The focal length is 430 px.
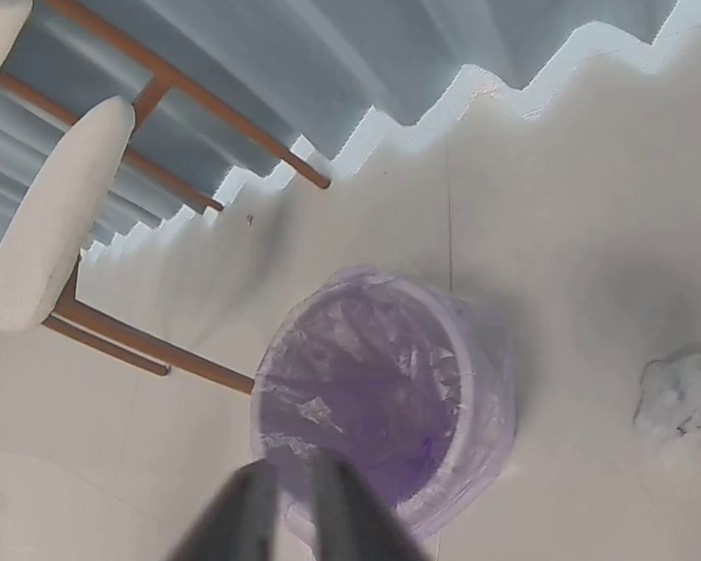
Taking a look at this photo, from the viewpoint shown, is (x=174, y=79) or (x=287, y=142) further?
(x=287, y=142)

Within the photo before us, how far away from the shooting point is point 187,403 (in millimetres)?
870

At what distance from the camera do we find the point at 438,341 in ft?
1.207

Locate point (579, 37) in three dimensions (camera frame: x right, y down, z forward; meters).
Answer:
(0.392, -0.392, 0.621)

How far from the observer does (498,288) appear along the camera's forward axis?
1.950ft

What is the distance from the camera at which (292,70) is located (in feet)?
2.244

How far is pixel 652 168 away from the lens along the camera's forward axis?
20.43 inches

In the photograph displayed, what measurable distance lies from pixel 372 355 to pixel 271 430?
125 millimetres

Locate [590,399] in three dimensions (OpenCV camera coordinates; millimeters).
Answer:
(282, 140, 477)

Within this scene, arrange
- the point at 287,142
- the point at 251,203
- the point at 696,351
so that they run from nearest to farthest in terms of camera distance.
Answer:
the point at 696,351 < the point at 287,142 < the point at 251,203

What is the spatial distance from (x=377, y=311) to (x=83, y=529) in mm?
1064

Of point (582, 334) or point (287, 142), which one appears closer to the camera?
point (582, 334)

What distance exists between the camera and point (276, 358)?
1.476 feet

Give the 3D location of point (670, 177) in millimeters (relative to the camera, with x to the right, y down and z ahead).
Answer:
(426, -125, 501)

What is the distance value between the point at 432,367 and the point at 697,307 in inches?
13.30

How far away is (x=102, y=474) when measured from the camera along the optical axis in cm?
95.3

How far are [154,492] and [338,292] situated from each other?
71.6cm

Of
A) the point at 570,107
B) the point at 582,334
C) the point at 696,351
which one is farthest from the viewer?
the point at 570,107

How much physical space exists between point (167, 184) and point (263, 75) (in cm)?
42.1

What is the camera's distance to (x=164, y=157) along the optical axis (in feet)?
3.000

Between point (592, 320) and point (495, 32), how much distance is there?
0.406 m

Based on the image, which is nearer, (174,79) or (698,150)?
(698,150)

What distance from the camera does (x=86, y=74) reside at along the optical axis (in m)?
0.682
